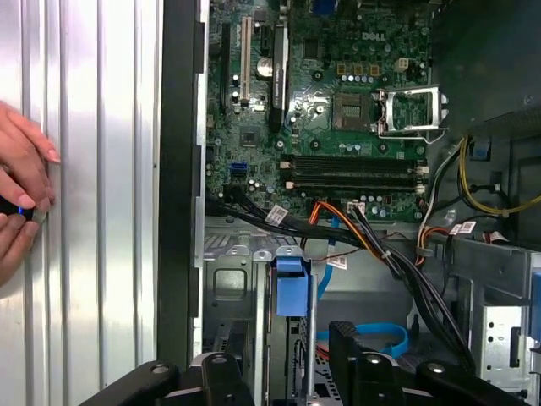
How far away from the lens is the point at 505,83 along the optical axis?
26.9 cm

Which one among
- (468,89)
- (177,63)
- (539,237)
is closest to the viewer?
(177,63)

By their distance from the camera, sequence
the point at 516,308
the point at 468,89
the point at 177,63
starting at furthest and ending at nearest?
1. the point at 468,89
2. the point at 516,308
3. the point at 177,63

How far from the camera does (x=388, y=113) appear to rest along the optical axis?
1.189 ft

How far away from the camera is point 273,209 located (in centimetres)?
29.1

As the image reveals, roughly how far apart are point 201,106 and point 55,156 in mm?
242

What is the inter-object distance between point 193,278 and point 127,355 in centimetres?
23.9

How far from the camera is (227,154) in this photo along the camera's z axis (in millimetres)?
360

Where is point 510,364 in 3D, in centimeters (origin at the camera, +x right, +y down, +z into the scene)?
(16.9, 11.0, 23.2)

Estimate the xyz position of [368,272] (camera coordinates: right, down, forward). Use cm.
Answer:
(11.8, 7.7, 39.2)

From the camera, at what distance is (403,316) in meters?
0.393

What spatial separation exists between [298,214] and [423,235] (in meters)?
0.135

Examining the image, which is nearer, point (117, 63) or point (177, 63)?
point (177, 63)

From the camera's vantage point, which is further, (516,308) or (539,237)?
(539,237)

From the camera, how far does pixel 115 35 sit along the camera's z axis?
36.9 cm

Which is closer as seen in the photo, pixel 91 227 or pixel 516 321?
pixel 516 321

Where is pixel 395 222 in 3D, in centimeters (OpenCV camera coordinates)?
(14.4, 1.8, 38.0)

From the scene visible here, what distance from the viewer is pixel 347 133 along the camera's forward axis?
368 mm

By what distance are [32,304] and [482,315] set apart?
43.8cm

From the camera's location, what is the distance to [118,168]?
0.374 m

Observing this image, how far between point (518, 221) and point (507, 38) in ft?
0.660

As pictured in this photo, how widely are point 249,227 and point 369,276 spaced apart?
152 millimetres

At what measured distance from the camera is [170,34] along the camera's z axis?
0.200 meters
